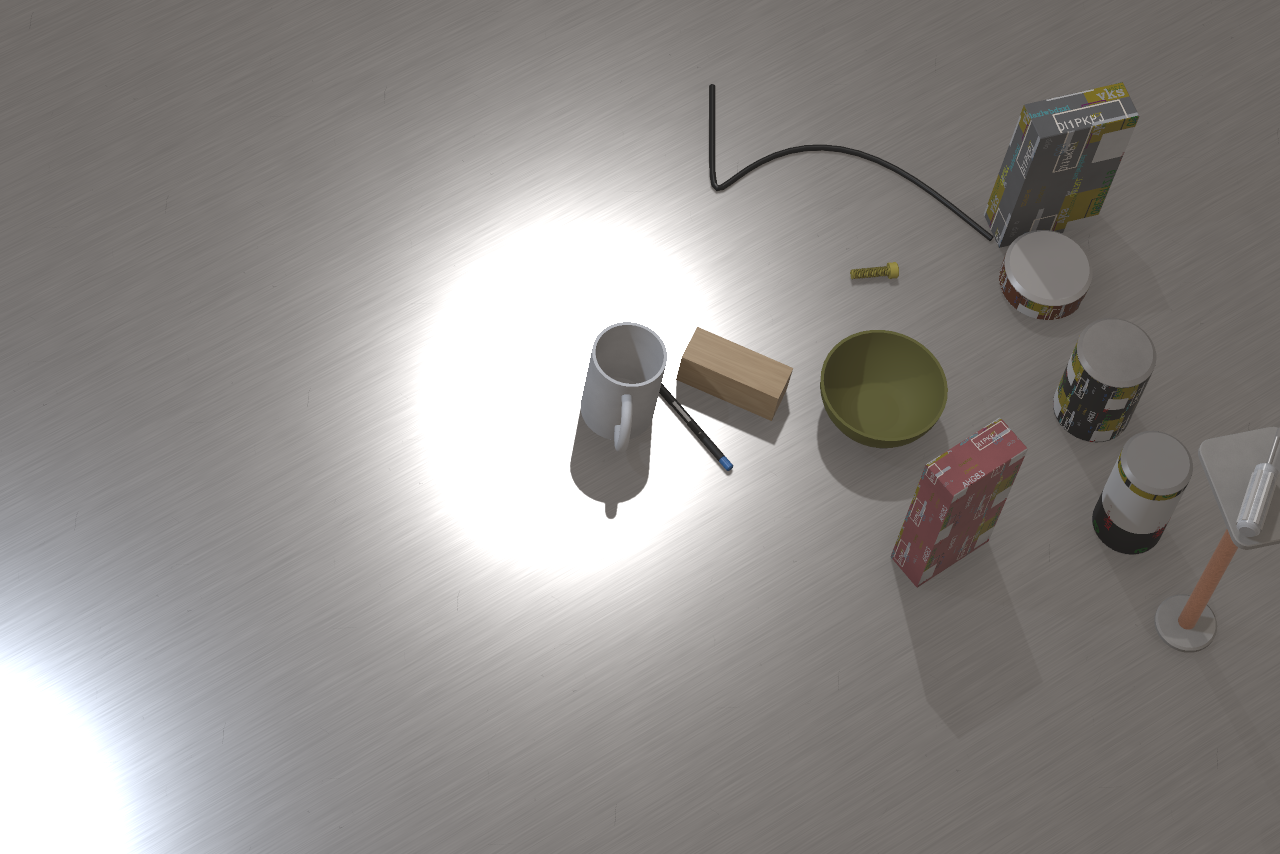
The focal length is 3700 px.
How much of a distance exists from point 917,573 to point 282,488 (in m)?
0.576

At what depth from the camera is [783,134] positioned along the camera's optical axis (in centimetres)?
358.7

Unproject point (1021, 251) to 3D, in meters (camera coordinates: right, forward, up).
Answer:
(0.362, 3.510, 0.166)

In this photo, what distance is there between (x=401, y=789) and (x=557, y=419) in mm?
400

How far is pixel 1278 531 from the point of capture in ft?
10.243

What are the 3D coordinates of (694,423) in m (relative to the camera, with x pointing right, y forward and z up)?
(0.050, 3.403, 0.003)

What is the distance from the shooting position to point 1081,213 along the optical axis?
11.636 ft

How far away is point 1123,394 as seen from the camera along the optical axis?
3.375 metres

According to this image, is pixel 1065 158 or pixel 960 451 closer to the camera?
pixel 960 451

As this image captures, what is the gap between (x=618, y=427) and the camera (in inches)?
132.59

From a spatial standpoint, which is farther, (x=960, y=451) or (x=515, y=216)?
(x=515, y=216)

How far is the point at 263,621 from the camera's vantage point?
3.258 m

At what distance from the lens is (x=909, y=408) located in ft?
11.292

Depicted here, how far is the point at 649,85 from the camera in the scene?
359.7cm

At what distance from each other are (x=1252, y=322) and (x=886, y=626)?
0.506 metres

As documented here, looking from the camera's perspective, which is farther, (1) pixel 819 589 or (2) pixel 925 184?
(2) pixel 925 184

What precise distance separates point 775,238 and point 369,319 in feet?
1.313
